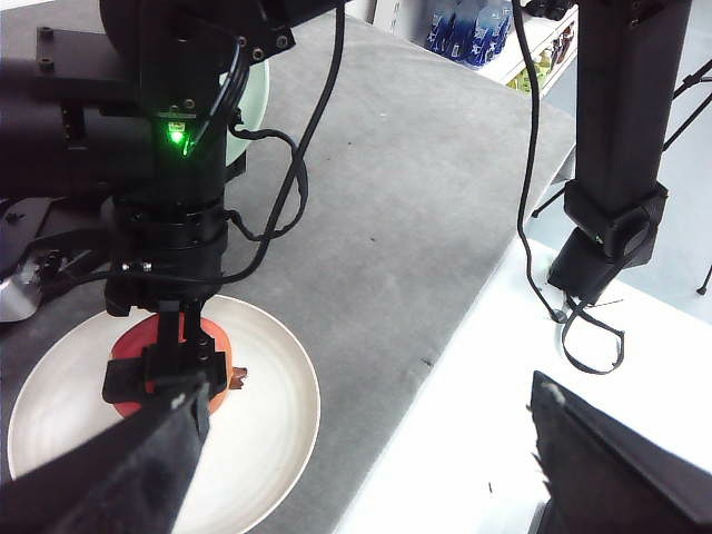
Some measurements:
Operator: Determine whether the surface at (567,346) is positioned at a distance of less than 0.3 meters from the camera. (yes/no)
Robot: no
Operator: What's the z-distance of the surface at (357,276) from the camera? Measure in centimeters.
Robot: That's 51.0 centimeters.
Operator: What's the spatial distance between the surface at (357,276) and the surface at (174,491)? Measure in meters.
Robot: approx 0.411 meters
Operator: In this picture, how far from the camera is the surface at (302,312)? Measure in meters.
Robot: Somewhere near 0.465 meters.
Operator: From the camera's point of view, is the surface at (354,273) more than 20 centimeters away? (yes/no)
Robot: yes
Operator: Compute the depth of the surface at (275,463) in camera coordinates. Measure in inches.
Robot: Roughly 14.2 inches.
